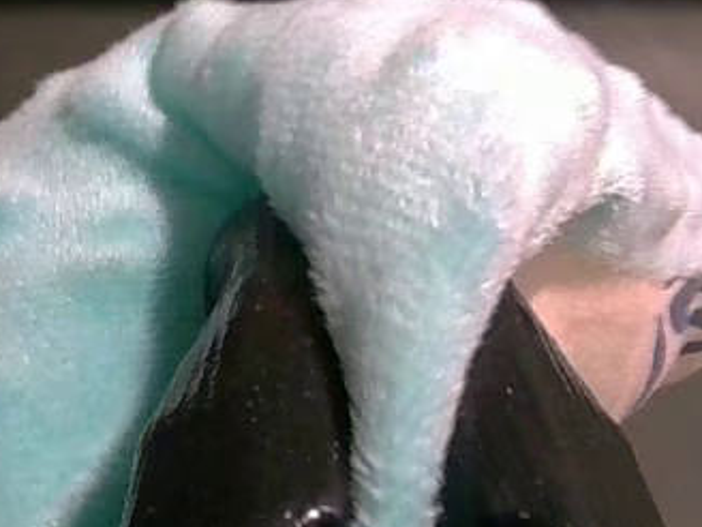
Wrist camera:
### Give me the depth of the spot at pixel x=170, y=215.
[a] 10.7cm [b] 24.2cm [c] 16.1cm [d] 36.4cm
a

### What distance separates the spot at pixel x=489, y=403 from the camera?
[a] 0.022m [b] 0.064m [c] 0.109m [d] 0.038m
b

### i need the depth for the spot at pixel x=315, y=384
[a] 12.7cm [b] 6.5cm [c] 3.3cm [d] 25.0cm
b

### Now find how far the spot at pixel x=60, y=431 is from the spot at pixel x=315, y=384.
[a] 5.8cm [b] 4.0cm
b

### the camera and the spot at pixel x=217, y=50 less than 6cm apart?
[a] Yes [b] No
b

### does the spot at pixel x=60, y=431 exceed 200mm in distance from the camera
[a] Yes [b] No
b

